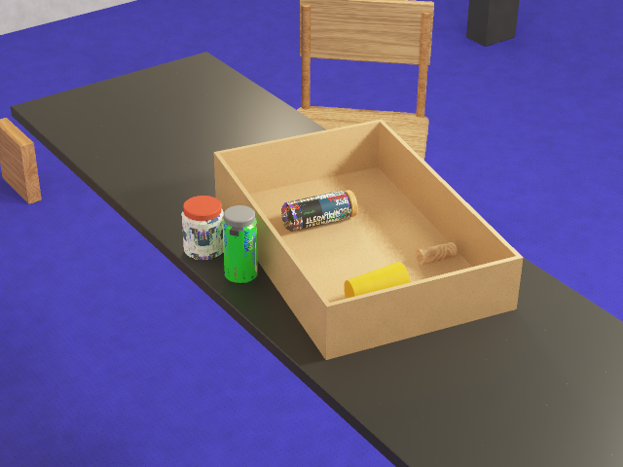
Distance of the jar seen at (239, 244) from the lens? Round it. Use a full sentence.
The jar seen at (239, 244) has a depth from the camera of 7 ft.
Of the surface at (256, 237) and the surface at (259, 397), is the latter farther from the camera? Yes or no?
Yes.
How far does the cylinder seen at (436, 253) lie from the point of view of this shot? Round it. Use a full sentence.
Judging by eye, the cylinder seen at (436, 253) is 8 ft from the camera.
